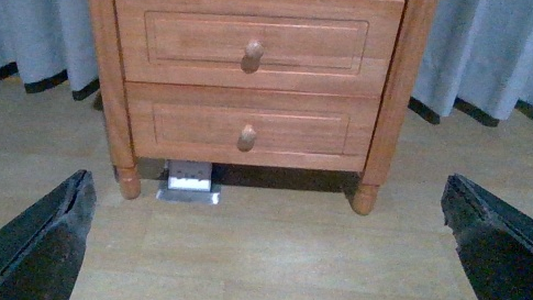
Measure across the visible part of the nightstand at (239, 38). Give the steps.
True span ≈ 41.6 cm
Edge pixels: (94, 29), (422, 51)
Apparent span = sqrt((422 - 94)^2 + (51 - 29)^2) = 329 px
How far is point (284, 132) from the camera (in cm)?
63.9
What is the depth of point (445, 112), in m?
0.927
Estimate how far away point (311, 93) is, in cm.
59.6
